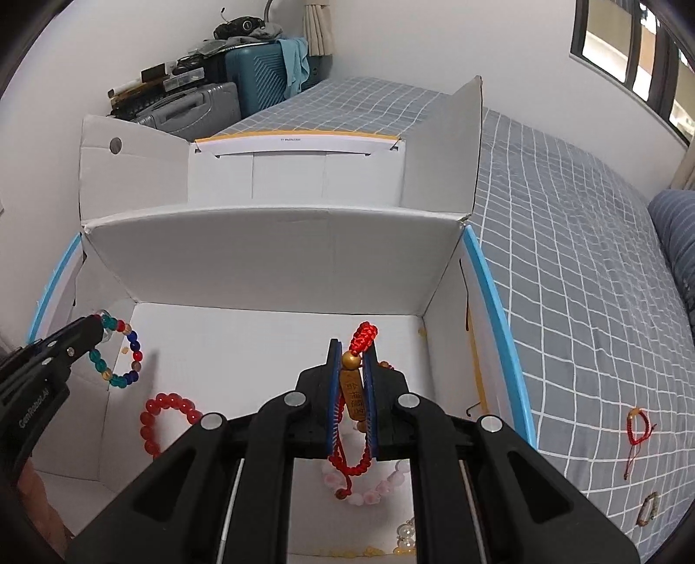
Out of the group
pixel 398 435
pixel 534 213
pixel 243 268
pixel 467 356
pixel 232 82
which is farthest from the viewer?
pixel 232 82

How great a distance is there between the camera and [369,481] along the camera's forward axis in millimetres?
161

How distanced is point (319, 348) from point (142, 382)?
18.6 centimetres

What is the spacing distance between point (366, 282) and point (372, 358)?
119mm

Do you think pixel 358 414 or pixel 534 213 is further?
pixel 534 213

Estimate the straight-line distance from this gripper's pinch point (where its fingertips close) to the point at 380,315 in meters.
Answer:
0.130

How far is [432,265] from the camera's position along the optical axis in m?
0.201

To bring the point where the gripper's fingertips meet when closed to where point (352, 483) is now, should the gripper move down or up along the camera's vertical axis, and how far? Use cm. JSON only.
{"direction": "down", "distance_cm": 11.4}

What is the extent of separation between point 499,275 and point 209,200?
1.429 feet

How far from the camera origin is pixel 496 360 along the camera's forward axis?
0.121 m

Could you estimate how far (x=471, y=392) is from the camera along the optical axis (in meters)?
0.144

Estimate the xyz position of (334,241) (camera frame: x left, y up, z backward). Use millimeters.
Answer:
(14, 28, -183)

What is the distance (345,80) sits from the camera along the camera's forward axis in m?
0.880

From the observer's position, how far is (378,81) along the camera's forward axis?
868 mm

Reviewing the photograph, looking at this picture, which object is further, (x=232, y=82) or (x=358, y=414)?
(x=232, y=82)

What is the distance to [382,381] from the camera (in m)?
0.090

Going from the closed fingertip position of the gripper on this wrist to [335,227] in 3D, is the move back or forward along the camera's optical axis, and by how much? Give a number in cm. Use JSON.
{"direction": "forward", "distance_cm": 4.5}

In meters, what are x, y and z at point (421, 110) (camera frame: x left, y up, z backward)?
(-0.221, 0.566, -0.732)

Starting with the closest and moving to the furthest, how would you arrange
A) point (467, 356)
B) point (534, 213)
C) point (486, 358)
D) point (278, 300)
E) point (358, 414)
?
point (358, 414) < point (486, 358) < point (467, 356) < point (278, 300) < point (534, 213)

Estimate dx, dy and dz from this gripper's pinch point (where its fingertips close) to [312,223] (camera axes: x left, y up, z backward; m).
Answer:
(0.029, 0.075, -0.042)

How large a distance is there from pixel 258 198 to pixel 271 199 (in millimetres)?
21

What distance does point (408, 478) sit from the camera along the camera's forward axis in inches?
6.45

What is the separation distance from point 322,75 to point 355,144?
3.274 ft

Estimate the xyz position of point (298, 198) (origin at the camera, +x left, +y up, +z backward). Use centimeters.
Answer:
(8.3, 12.4, -37.4)

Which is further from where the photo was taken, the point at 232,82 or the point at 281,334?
the point at 232,82

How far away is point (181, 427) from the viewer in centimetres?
16.8

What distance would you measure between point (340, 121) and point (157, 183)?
55.7cm
